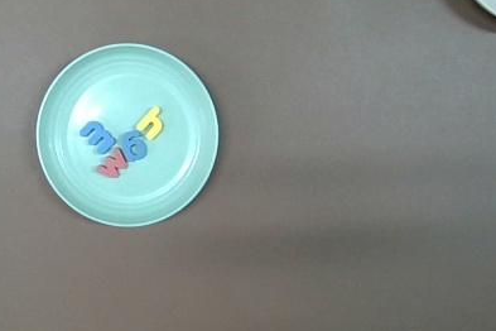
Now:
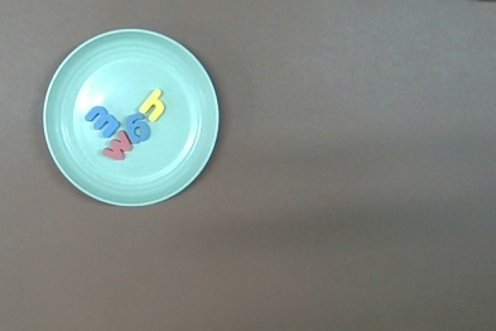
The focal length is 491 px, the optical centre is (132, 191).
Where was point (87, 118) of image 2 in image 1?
[82, 133]
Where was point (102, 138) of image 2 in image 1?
[97, 154]
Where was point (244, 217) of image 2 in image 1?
[240, 243]
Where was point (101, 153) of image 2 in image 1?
[95, 170]
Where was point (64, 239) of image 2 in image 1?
[53, 257]
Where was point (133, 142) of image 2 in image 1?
[128, 160]
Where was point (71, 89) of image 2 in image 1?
[67, 102]
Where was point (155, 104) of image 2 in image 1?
[153, 122]
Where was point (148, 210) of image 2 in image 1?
[141, 231]
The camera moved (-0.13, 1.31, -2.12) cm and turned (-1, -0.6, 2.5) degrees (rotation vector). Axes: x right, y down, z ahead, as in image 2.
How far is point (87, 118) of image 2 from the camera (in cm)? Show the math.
Same point in image 1: (82, 133)
Lens distortion: small
Without the rotation = (82, 133) rotated by (1, 0.6, -2.5) degrees = (84, 126)
Shift in y = 126 − 118 = 8 px, too small to triangulate
Estimated depth ≈ 57.3 cm
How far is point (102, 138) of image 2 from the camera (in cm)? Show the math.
Same point in image 1: (97, 154)
Lens distortion: small
Without the rotation = (97, 154) rotated by (1, 0.6, -2.5) degrees = (100, 147)
Shift in y = 147 − 138 = 9 px, too small to triangulate
Estimated depth ≈ 58.0 cm
